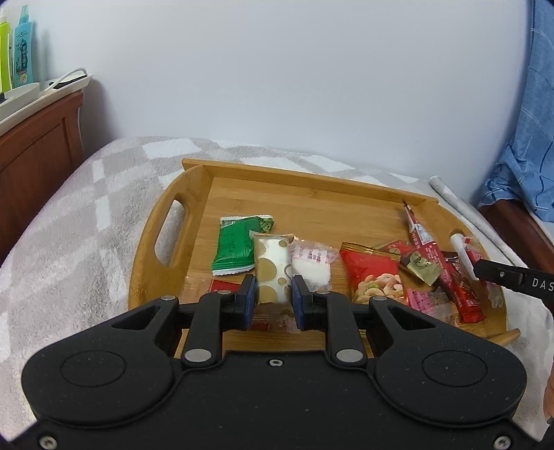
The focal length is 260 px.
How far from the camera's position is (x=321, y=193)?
330 millimetres

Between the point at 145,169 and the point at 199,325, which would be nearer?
the point at 199,325

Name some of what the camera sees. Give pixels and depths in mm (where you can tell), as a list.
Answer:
- wooden tray (194,193): 265 mm
- small red packet (225,286)

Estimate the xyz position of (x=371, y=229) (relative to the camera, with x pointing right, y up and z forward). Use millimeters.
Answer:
(112, -14, 288)

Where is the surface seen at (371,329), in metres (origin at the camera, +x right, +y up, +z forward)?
(0.037, -0.043, 0.088)

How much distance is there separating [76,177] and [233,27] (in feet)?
1.181

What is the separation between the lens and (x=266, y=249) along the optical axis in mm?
170

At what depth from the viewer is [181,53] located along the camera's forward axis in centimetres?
37.2

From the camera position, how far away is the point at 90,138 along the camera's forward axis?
457 millimetres

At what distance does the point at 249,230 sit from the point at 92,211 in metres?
0.199

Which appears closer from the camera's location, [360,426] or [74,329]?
[360,426]

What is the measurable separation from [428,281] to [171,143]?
443 mm

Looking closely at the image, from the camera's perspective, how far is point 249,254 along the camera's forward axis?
202 millimetres

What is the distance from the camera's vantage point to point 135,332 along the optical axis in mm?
64

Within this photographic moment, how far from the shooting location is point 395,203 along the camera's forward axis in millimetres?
348

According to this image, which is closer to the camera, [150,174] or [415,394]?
[415,394]

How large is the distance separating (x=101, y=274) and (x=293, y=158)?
0.365 m

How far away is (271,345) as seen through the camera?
16.5 centimetres
